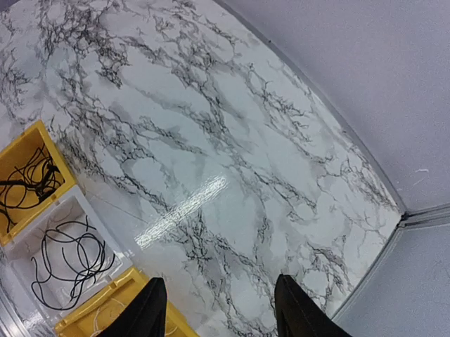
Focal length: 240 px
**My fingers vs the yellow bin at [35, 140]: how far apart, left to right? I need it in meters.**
From here, 0.274 meters to the left.

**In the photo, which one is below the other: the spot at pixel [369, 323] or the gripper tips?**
In the photo, the spot at pixel [369, 323] is below the gripper tips.

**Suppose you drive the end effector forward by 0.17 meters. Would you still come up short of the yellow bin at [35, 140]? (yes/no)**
yes

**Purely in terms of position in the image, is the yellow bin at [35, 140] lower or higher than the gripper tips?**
In the image, the yellow bin at [35, 140] appears higher than the gripper tips.

